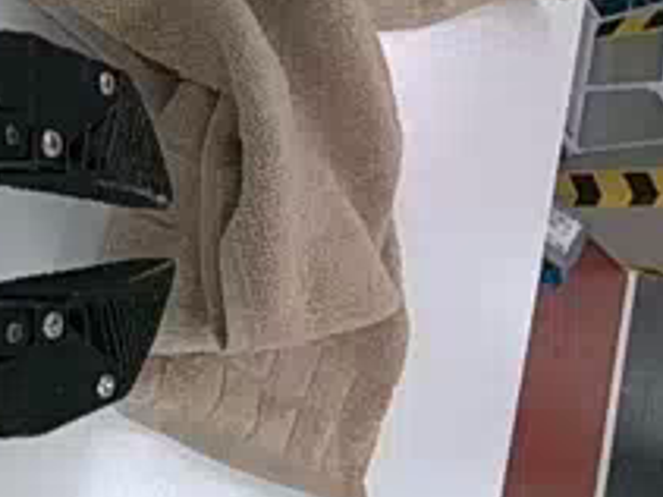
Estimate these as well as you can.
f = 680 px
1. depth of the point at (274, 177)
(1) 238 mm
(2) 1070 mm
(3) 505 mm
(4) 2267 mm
1
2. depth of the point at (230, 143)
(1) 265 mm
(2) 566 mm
1
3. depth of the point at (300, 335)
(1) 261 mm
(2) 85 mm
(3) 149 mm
1
